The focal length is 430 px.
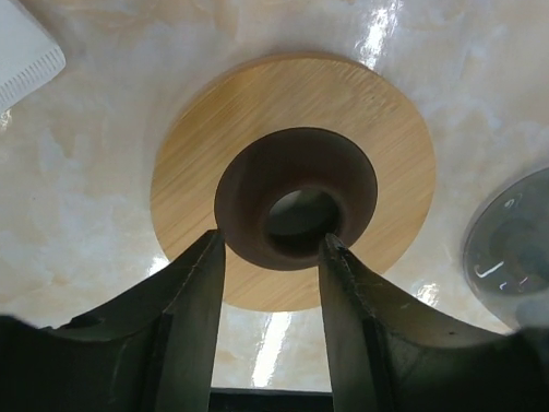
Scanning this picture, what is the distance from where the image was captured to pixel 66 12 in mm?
139

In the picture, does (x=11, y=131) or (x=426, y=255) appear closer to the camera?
(x=11, y=131)

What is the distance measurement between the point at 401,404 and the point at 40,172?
0.159 metres

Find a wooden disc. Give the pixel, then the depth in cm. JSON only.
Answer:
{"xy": [392, 156], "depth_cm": 17.6}

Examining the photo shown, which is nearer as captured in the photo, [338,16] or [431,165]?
[338,16]

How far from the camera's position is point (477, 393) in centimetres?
4.1

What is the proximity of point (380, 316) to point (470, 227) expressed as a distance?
0.518 ft

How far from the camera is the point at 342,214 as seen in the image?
17.7cm

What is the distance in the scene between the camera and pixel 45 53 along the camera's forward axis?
14.1cm

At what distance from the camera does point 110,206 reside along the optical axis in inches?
7.06

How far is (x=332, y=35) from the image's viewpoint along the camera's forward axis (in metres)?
0.156

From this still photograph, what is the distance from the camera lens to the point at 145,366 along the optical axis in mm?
61

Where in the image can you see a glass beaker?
(539, 233)

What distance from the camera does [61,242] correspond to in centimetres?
18.5

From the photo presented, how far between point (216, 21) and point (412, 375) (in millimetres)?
134

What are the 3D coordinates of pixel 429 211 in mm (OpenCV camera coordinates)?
(74, 2, 206)

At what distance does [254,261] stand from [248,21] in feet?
0.323

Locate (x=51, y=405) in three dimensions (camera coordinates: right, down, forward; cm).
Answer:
(-2.2, 2.0, 4.2)

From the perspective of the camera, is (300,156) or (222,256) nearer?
(222,256)
